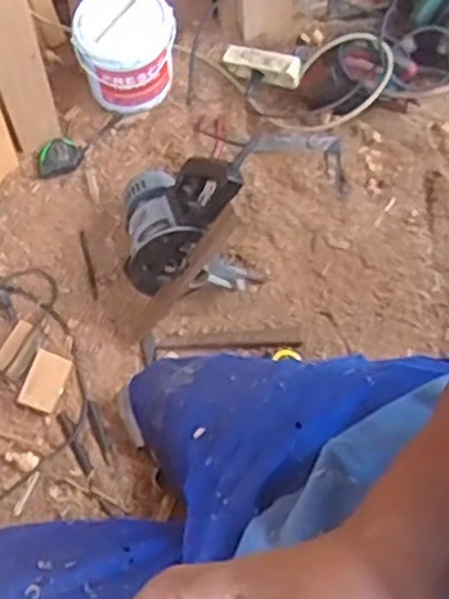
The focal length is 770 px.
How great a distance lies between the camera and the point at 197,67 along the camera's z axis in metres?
1.538

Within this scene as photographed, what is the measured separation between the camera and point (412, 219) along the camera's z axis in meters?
1.497

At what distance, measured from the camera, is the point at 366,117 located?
1.507 metres

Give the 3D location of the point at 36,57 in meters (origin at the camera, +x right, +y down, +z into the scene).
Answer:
(-0.328, -0.424, 1.283)

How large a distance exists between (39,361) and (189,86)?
0.632 m

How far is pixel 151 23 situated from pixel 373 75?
1.439ft

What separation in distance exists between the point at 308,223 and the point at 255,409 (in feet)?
2.731

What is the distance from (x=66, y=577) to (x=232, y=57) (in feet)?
3.807

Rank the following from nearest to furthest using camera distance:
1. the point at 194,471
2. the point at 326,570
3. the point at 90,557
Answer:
the point at 326,570 → the point at 90,557 → the point at 194,471

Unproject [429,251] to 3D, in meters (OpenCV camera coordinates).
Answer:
(0.377, -0.093, 1.477)

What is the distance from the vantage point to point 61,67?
1.505 metres

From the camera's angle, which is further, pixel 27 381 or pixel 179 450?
pixel 27 381

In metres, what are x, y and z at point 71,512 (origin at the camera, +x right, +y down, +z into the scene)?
(-0.247, 0.339, 1.239)

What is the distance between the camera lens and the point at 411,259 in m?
1.469

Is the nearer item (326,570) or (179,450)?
(326,570)

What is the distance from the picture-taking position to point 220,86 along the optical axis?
1516 millimetres

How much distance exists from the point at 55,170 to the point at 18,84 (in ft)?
0.597

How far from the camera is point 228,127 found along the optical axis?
1.513m

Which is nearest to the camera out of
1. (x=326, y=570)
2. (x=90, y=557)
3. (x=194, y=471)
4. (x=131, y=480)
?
(x=326, y=570)

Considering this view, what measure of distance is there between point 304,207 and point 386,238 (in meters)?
0.163

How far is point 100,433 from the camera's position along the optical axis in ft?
4.263

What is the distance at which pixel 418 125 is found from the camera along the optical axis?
155.8 centimetres
